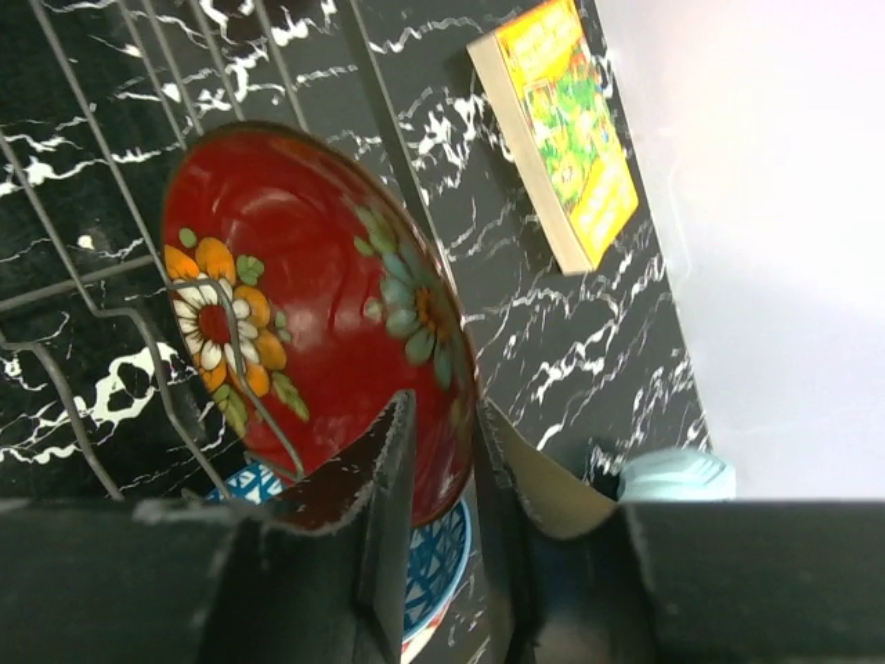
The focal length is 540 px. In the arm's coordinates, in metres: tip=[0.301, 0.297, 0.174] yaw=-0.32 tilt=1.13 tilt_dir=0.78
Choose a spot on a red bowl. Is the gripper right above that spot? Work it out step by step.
Red bowl: pixel (349, 317)
Spot straight below the gripper: (273, 399)
Offset right in the image ≈ 0.005 m
Offset up in the image ≈ 0.030 m
Image right, in the arm's axes = (cos(yaw), sin(yaw)) = (cos(-0.32), sin(-0.32)) = (0.949, -0.315)
Image up, in the arm's axes = (-sin(yaw), cos(yaw)) = (0.315, 0.949)
Move = offset right * image right + offset up * image up = 0.005 * (0.949, -0.315) + 0.030 * (0.315, 0.949) = (0.014, 0.027) m
Target = tip + move = (0.301, 0.297) + (0.014, 0.027) = (0.315, 0.324) m
Distance to move = sqrt(0.014^2 + 0.027^2) = 0.030 m
Lined up (within 0.02 m)? 0.030 >= 0.02, so no
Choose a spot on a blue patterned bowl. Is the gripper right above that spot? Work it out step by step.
Blue patterned bowl: pixel (440, 542)
Spot straight below the gripper: (273, 399)
Offset right in the image ≈ 0.044 m
Offset up in the image ≈ -0.056 m
Image right, in the arm's axes = (cos(yaw), sin(yaw)) = (cos(-0.32), sin(-0.32)) = (0.949, -0.315)
Image up, in the arm's axes = (-sin(yaw), cos(yaw)) = (0.315, 0.949)
Move = offset right * image right + offset up * image up = 0.044 * (0.949, -0.315) + (-0.056) * (0.315, 0.949) = (0.024, -0.067) m
Target = tip + move = (0.301, 0.297) + (0.024, -0.067) = (0.325, 0.230) m
Distance to move = sqrt(0.024^2 + (-0.067)^2) = 0.071 m
Lined up (within 0.02 m)? 0.071 >= 0.02, so no
